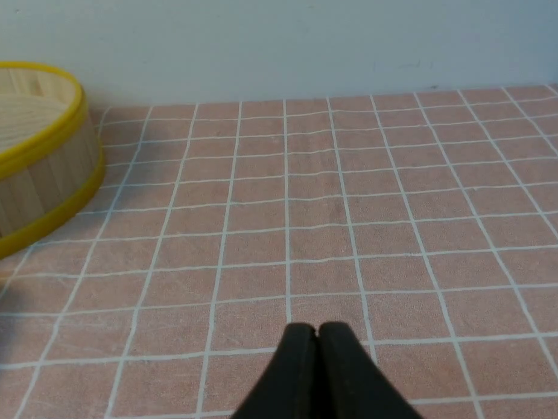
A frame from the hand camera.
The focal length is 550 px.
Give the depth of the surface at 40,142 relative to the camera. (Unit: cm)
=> 41.5 centimetres from the camera.
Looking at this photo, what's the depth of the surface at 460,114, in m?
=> Depth: 0.570 metres.
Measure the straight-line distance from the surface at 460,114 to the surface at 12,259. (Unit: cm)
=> roughly 43.8 centimetres
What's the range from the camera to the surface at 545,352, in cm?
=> It's 30.3 centimetres away.
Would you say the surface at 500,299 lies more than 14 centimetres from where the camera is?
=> Yes
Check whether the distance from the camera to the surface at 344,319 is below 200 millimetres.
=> No
